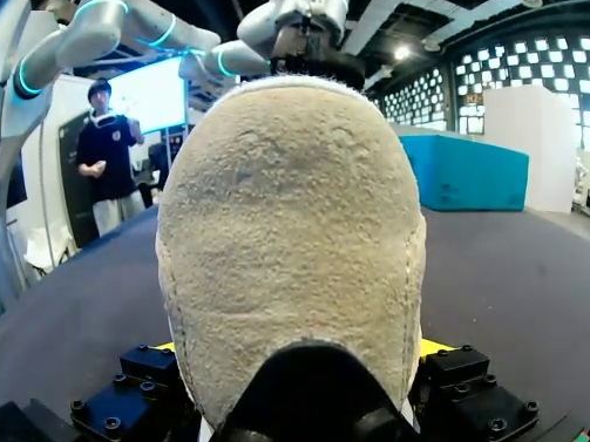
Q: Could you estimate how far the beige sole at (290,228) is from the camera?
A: 0.05 metres.
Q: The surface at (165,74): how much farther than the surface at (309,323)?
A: 1.61 metres.
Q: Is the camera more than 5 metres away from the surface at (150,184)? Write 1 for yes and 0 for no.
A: 0
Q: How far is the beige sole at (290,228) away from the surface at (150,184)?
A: 3.86 metres.
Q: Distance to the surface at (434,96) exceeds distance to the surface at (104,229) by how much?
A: 4.19 metres.
